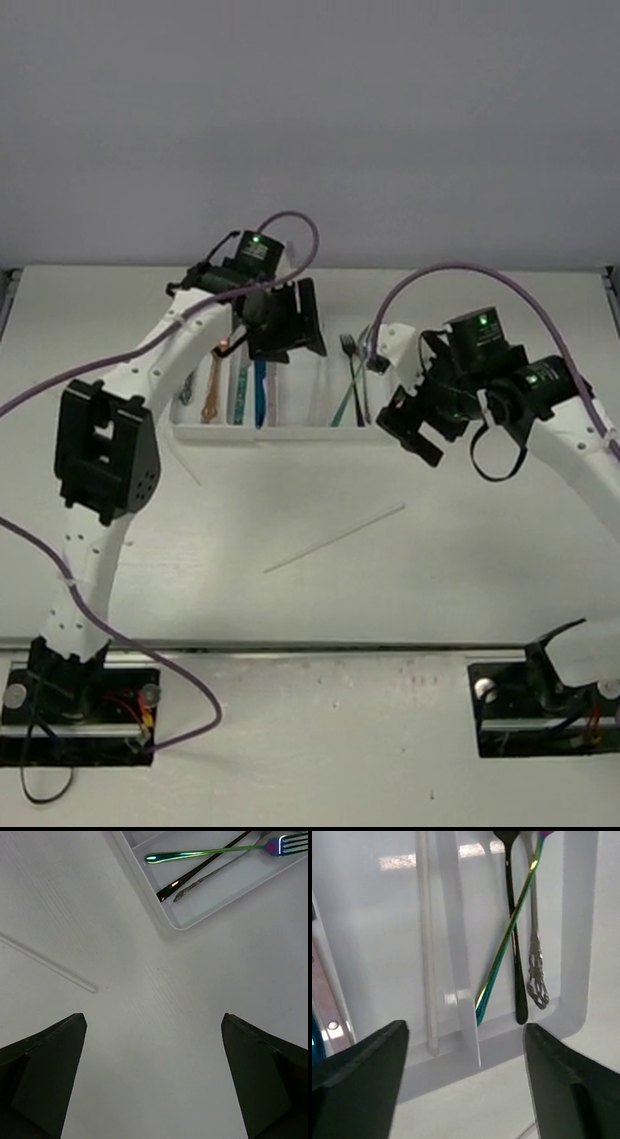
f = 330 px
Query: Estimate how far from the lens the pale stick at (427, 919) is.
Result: 22.1 centimetres
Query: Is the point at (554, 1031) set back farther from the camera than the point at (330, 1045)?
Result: yes
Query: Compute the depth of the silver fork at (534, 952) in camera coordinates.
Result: 25.8 centimetres
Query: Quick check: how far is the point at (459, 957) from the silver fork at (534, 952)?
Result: 6.3 centimetres
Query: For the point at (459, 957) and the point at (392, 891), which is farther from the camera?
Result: the point at (459, 957)
